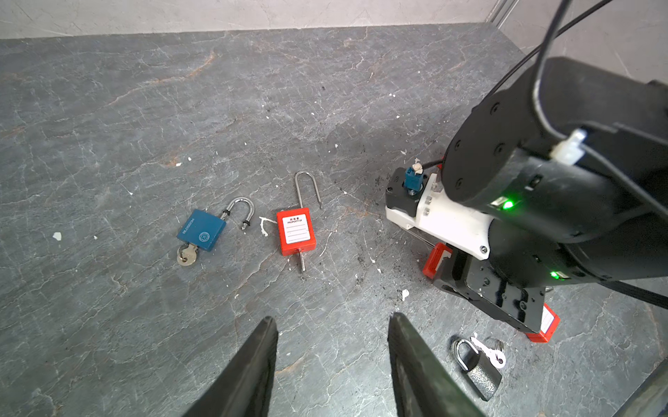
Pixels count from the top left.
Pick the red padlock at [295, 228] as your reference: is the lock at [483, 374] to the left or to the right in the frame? Right.
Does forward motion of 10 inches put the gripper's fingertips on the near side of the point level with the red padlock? No.
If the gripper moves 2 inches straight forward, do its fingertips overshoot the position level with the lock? No.
